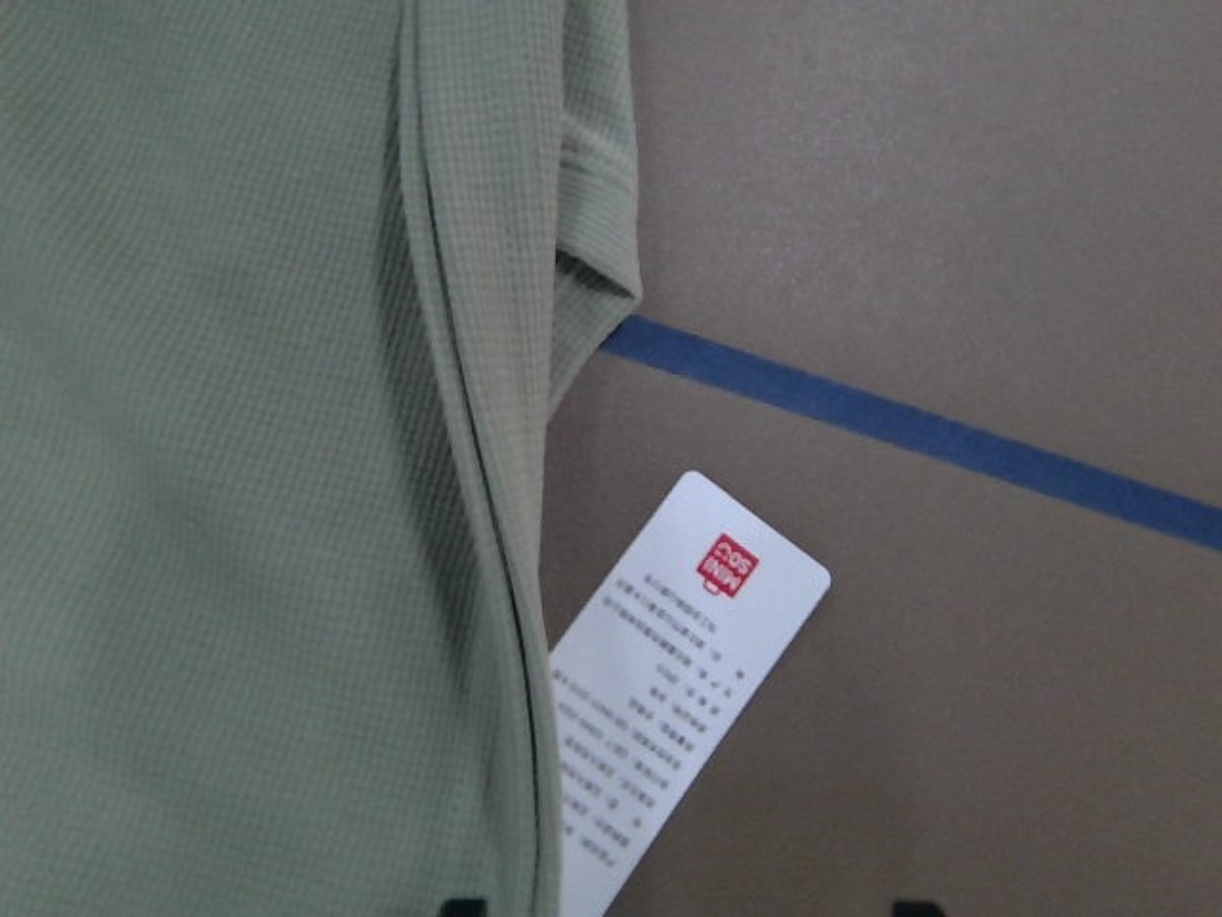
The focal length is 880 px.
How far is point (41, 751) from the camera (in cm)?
16.7
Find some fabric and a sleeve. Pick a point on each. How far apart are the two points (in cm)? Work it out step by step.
Fabric: pixel (319, 243), depth ≈ 18.4 cm
Sleeve: pixel (596, 220), depth ≈ 19.4 cm
Offset in the image plane ≈ 5.8 cm
Depth offset = 19.4 - 18.4 = 1.0 cm
Distance = √(offset in the image plane² + depth offset²) = √(5.8² + 1.0²) = 5.9 cm
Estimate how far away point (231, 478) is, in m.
0.176
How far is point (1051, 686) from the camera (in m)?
0.200
